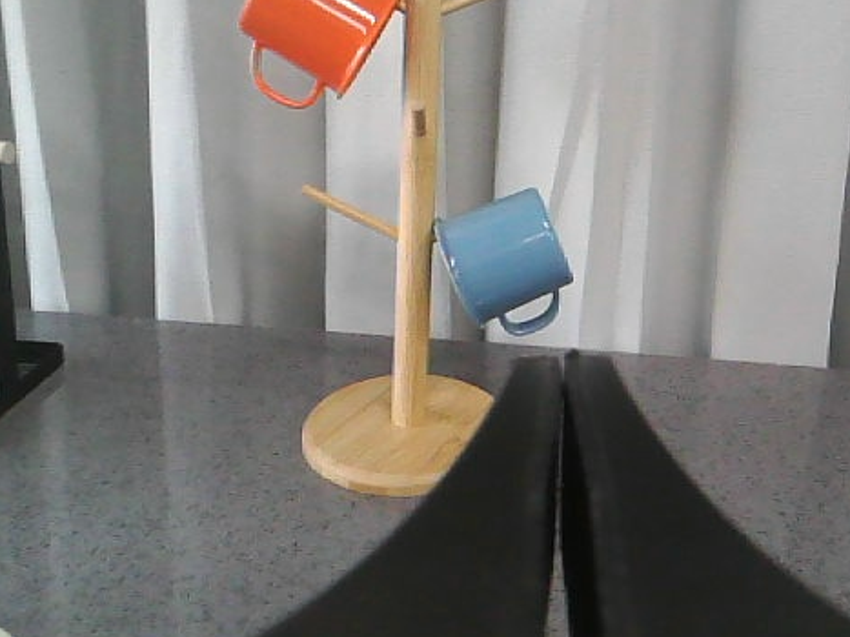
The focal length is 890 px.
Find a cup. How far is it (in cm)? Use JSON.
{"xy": [501, 252], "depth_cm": 53.5}
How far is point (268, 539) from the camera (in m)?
0.484
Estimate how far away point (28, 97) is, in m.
0.671
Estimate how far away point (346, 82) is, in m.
0.508
